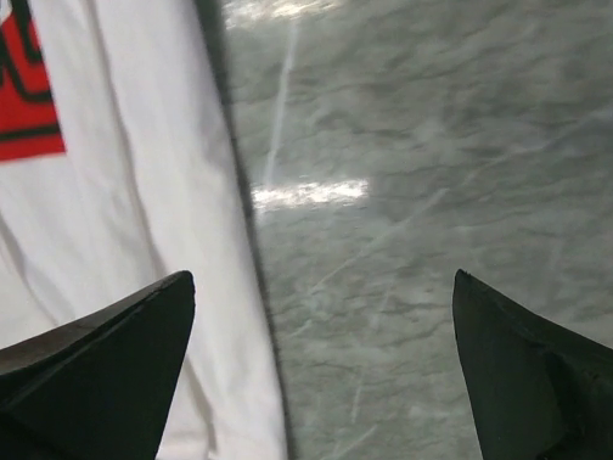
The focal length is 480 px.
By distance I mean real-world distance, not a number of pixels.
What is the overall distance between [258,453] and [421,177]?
21.1cm

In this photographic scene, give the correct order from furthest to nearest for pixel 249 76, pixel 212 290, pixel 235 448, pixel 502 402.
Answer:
pixel 235 448 > pixel 212 290 > pixel 249 76 > pixel 502 402

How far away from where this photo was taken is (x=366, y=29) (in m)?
0.198

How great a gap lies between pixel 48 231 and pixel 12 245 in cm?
3.3

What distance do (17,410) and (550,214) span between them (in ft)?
0.675

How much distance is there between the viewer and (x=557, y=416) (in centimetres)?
7.4

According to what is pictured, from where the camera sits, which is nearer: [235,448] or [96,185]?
[96,185]

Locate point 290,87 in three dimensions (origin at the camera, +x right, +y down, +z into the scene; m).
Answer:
(-0.007, -0.065, 0.217)

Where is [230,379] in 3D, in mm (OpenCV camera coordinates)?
(-47, 93, 301)

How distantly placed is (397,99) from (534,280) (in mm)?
108

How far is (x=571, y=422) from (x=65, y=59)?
0.259 meters

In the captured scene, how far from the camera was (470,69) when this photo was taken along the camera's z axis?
0.632 feet

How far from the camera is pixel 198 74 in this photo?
22.3 cm

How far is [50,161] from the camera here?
0.271m

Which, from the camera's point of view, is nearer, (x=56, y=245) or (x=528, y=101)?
(x=528, y=101)

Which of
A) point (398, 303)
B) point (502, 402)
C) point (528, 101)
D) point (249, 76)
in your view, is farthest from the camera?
point (398, 303)

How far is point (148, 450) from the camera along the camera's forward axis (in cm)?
11.8

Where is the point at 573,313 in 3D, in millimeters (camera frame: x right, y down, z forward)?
(130, 41, 223)

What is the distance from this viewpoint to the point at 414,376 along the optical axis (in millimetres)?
265

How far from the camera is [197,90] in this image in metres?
0.227

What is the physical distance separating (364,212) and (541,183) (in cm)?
8.2

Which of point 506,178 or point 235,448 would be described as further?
point 235,448

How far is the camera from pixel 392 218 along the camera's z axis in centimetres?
22.9
